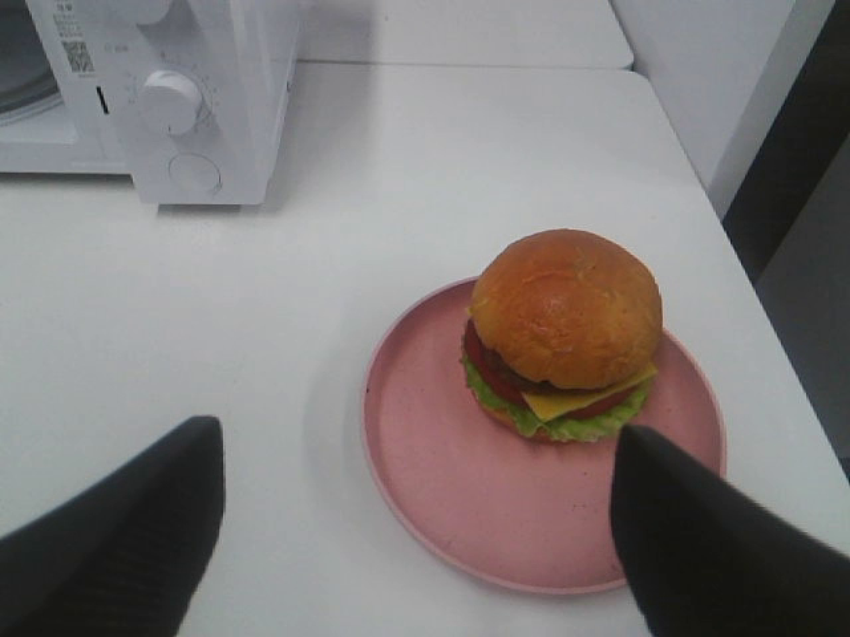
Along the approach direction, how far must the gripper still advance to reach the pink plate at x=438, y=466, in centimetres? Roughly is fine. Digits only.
21
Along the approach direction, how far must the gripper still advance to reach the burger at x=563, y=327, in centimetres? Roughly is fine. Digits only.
20
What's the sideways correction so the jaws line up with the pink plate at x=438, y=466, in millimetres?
right 11
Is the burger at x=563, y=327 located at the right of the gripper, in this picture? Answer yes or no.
Yes
